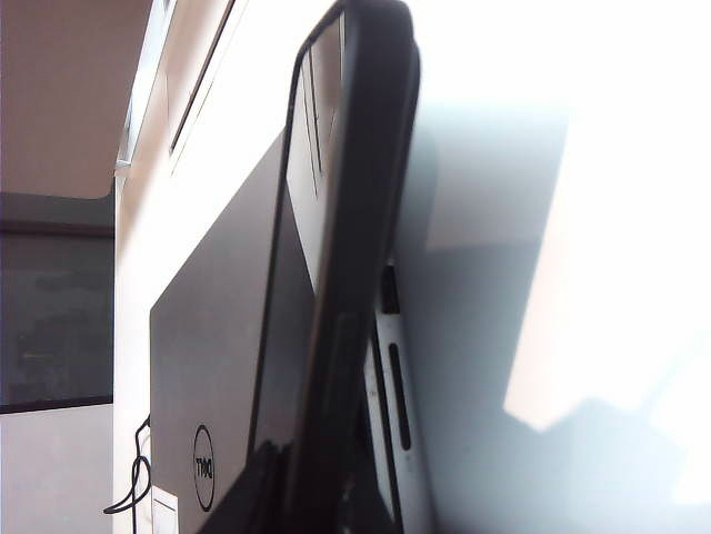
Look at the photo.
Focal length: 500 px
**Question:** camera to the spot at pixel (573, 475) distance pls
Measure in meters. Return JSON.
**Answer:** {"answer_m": 0.087}

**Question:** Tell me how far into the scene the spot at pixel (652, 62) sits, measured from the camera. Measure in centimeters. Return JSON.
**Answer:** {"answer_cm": 7.8}

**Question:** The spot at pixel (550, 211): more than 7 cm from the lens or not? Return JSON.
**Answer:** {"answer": true}

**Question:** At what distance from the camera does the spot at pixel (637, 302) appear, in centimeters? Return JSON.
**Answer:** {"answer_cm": 7.9}

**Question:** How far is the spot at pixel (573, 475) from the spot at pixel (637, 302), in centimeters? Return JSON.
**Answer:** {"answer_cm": 3.2}

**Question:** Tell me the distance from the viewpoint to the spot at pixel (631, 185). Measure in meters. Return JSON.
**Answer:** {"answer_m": 0.080}

